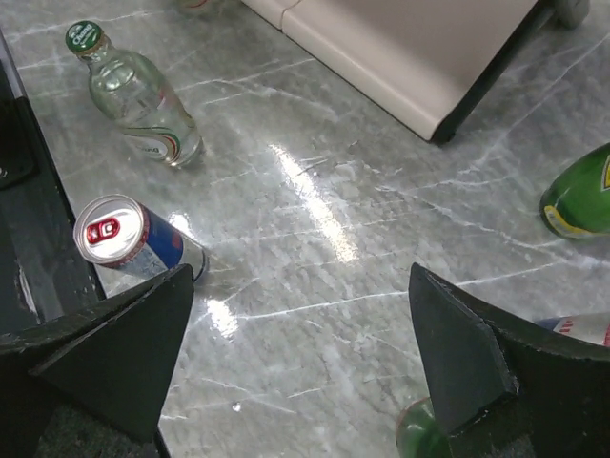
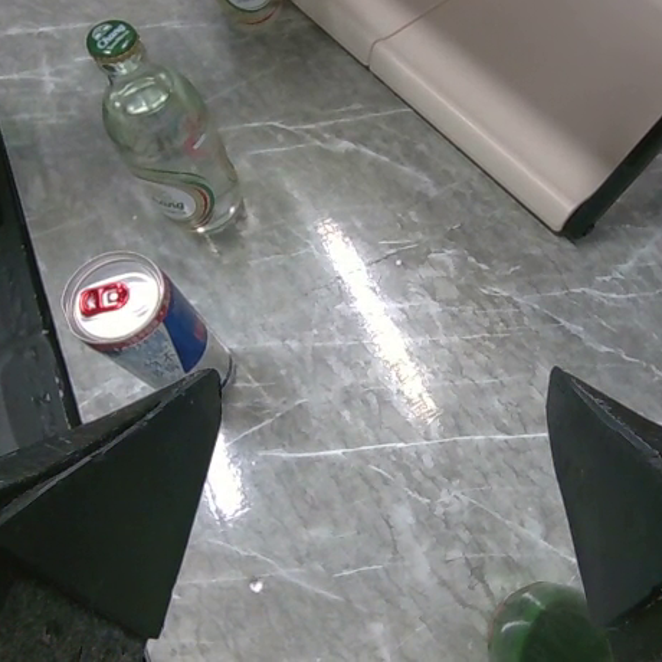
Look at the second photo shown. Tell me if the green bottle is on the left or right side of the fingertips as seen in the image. Right
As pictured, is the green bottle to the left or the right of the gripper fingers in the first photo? Right
